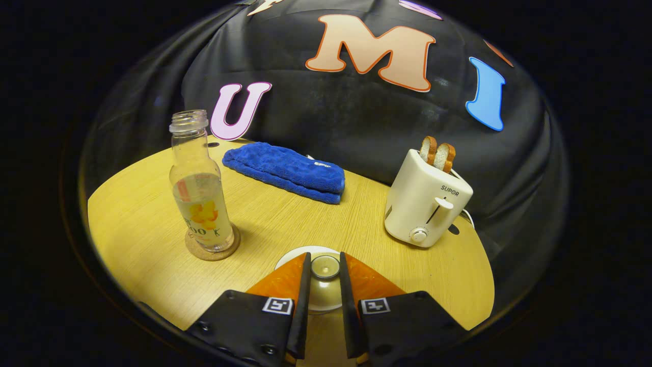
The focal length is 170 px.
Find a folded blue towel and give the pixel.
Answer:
(288, 172)

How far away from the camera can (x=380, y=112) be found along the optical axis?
1.415 feet

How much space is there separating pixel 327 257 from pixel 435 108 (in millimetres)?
516

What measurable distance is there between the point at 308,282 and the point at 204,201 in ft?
0.441

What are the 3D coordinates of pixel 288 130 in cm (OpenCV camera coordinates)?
(-14.5, -24.3, 56.0)

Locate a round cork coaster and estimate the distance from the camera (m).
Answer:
[217,256], 0.175 m

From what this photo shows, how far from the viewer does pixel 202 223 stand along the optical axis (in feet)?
0.466

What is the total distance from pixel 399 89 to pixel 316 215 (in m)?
0.458

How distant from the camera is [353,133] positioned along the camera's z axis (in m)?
0.497

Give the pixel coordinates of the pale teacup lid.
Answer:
(291, 254)

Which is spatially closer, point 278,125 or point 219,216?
point 219,216

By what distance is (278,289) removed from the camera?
8.3 centimetres

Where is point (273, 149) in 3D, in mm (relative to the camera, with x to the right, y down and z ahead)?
(-172, -142, 490)

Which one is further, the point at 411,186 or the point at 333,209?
the point at 333,209

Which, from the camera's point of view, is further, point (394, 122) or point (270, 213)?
point (394, 122)

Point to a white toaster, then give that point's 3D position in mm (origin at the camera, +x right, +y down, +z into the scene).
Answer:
(425,201), at (163, 24, 237)

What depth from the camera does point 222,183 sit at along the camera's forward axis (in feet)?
1.114

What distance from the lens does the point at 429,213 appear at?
0.240m

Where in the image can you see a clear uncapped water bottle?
(199,193)

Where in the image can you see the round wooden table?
[138,204]

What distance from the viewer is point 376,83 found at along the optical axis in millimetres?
380

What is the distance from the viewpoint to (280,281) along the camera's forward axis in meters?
0.093
